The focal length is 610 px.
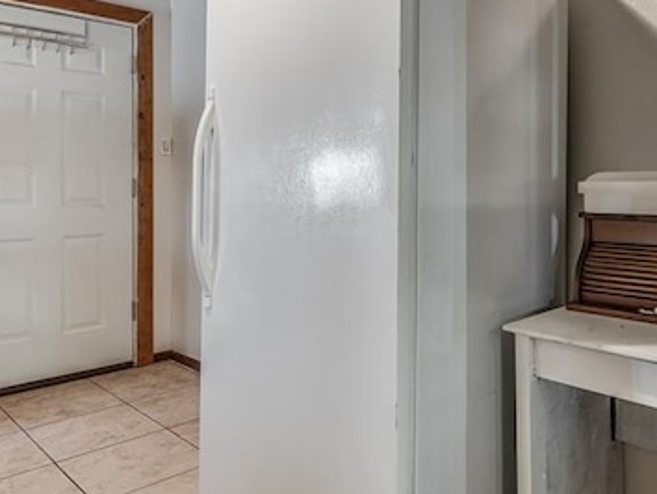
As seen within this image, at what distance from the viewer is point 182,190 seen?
13.3 feet

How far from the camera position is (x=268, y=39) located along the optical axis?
1645mm

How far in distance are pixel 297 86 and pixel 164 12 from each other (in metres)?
2.81

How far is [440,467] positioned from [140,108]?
316 centimetres

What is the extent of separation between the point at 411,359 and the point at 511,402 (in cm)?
43

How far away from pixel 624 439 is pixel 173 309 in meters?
3.06

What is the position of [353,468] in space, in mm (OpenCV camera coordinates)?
(66, 507, 1491)

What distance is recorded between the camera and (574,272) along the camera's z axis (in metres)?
1.66

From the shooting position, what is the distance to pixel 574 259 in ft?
6.11

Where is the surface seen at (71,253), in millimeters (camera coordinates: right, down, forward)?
(-1464, 17, 3791)

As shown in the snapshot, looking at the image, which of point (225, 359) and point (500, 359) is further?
point (225, 359)

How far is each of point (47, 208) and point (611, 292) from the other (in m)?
3.15

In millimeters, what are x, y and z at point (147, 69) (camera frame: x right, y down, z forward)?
(-1121, -1123, 3912)

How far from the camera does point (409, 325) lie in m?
1.37

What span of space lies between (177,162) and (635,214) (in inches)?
123

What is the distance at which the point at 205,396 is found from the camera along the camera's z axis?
1998 millimetres

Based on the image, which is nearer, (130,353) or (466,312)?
(466,312)

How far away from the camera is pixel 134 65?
153 inches

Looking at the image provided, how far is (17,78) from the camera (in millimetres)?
3506

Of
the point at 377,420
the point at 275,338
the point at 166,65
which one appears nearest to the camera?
the point at 377,420

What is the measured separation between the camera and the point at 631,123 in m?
1.72

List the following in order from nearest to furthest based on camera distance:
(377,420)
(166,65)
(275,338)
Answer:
1. (377,420)
2. (275,338)
3. (166,65)

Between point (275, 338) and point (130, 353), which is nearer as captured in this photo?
point (275, 338)
